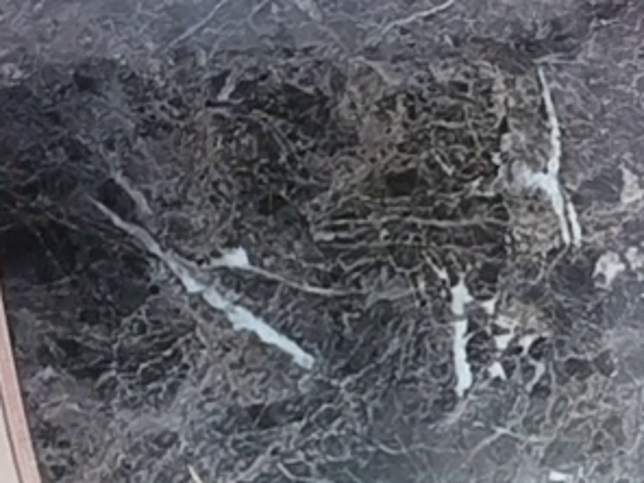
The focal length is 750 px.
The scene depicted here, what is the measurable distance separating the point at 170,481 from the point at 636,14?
266mm

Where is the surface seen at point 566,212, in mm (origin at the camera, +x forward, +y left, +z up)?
(273, -93, 10)

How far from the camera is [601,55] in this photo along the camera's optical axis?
0.289 meters

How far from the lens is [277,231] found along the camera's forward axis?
24.0cm

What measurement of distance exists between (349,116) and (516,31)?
0.268 feet

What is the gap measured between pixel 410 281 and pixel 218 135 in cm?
8.0

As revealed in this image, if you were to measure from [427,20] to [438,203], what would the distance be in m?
0.069

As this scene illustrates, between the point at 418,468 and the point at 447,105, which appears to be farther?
the point at 447,105

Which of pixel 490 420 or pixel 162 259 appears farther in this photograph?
pixel 490 420

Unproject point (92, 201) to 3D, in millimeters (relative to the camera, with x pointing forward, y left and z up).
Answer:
(224, 71, 11)

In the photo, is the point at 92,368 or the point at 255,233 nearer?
the point at 92,368

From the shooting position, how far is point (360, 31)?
258 mm

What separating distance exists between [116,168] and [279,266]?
6.0 cm

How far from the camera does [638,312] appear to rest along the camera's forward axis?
277mm

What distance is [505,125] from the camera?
0.887ft

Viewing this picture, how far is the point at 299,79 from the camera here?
0.249m

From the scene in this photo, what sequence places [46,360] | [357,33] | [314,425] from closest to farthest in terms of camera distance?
[46,360], [314,425], [357,33]

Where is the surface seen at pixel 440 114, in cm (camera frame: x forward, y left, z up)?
(26.3, -4.2, 4.5)

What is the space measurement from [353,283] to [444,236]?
0.123ft

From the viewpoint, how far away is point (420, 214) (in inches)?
10.05

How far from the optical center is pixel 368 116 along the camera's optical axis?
0.255 meters

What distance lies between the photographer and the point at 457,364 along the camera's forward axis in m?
0.252

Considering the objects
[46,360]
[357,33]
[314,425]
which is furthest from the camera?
[357,33]
